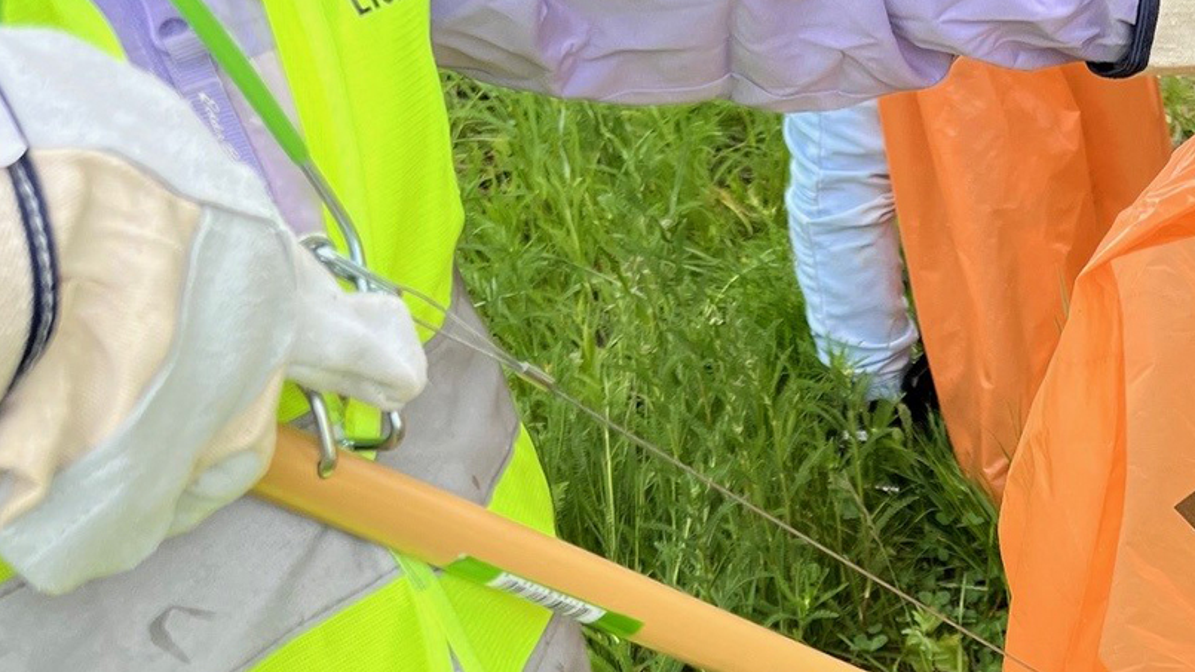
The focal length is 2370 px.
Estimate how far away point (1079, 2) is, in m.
1.20
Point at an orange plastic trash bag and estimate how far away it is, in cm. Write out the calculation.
Pixel: (1008, 227)
Opposite edges: (958, 460), (1050, 68)
Apparent size = √((1050 - 958)² + (460 - 68)²) = 403 px
Physical size ≈ 34.4 cm
Depth = focal length × physical size / apparent size = 2370 × 34.4 / 403 = 202.3 cm
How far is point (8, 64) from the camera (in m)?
0.87
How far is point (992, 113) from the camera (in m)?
1.95
